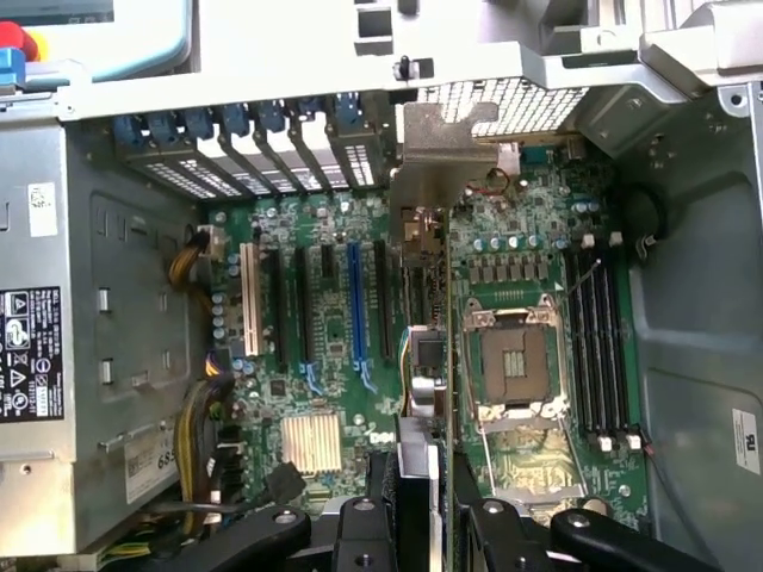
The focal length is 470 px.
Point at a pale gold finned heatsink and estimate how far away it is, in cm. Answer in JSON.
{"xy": [312, 443], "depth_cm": 35.9}
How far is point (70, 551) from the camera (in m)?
0.221
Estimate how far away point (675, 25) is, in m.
0.381
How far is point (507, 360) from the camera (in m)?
0.356
